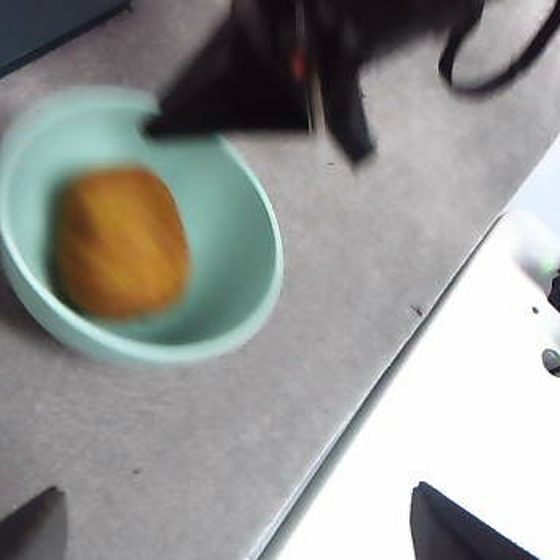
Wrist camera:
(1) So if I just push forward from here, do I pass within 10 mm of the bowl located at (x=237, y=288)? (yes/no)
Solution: no
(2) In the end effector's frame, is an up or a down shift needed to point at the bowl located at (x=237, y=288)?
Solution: down
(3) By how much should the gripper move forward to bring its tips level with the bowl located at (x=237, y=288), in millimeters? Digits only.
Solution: 219
